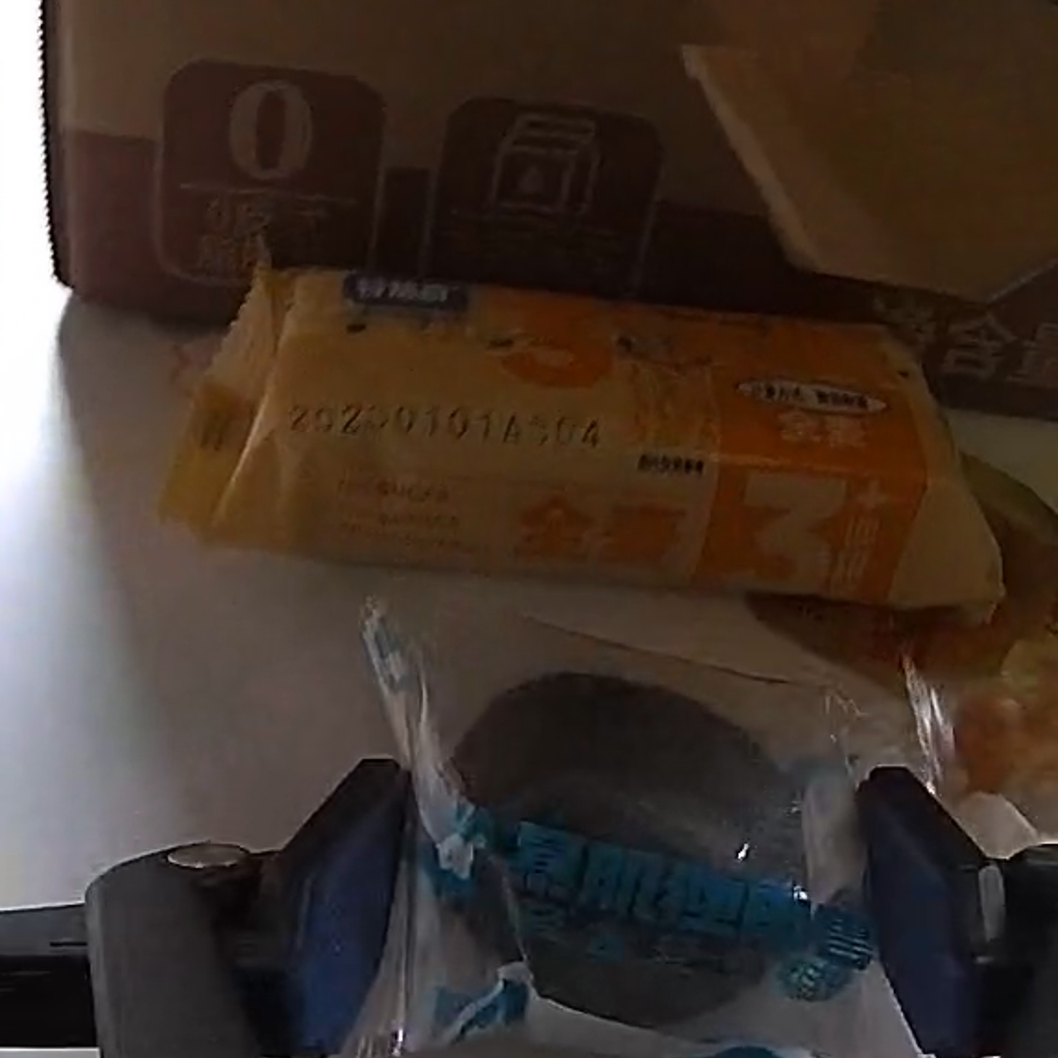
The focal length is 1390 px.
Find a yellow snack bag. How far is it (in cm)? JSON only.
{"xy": [372, 416], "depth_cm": 19.0}
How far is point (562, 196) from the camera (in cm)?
22.3
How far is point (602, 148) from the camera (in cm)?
21.6
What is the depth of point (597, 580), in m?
0.21
